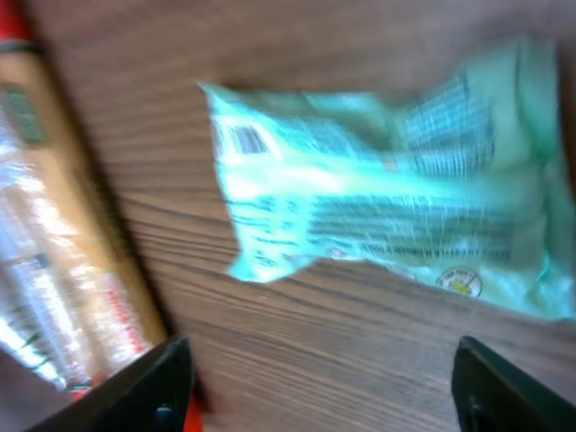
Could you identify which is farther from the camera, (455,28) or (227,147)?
(227,147)

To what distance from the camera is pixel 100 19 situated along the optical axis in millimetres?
188

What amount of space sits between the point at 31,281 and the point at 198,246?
0.354 feet

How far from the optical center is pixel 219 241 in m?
0.198

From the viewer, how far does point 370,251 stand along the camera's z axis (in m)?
0.124

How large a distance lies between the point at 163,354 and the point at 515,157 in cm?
9.4

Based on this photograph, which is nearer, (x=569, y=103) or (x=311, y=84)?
(x=569, y=103)

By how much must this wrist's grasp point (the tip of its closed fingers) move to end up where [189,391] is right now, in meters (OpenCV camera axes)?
(-0.032, 0.009, 0.003)

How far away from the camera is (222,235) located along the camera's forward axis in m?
0.196

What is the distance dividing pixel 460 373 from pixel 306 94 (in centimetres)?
10.7

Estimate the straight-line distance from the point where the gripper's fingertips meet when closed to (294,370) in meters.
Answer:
0.118

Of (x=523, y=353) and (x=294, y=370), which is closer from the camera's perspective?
(x=523, y=353)

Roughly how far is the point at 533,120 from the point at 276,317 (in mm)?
146

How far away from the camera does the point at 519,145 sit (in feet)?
0.297

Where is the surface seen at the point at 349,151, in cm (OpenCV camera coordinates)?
(1.8, -1.9, 11.3)

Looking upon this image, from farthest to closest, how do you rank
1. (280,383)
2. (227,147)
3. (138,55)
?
1. (280,383)
2. (138,55)
3. (227,147)

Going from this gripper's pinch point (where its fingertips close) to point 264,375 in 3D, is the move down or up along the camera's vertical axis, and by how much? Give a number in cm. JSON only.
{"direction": "down", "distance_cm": 5.3}

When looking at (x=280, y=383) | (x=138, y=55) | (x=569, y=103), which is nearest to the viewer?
(x=569, y=103)

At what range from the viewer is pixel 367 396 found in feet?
0.603

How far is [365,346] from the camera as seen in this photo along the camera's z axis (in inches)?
6.85

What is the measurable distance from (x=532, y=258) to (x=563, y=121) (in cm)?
4.3

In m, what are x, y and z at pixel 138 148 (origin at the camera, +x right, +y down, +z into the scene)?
(-0.076, -0.035, 0.205)

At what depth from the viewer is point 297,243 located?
0.456 ft

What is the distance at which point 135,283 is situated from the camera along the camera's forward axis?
0.742ft

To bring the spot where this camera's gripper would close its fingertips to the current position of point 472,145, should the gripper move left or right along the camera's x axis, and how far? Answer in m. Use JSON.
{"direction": "right", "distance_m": 0.039}

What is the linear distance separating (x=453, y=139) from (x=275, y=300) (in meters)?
0.123

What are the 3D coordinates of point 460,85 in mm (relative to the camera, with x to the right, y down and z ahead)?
(43, -33, 94)
